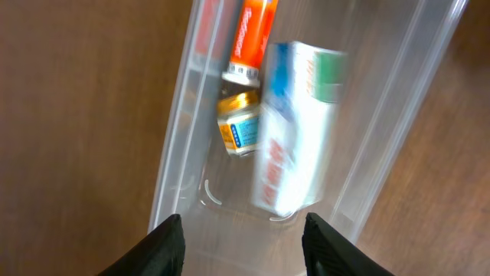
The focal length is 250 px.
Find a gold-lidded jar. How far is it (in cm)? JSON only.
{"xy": [239, 108], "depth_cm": 20.4}
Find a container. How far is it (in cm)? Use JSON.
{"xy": [392, 34], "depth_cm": 21.9}
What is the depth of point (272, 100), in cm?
21.0
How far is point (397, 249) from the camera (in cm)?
26.6
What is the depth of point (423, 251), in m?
0.263
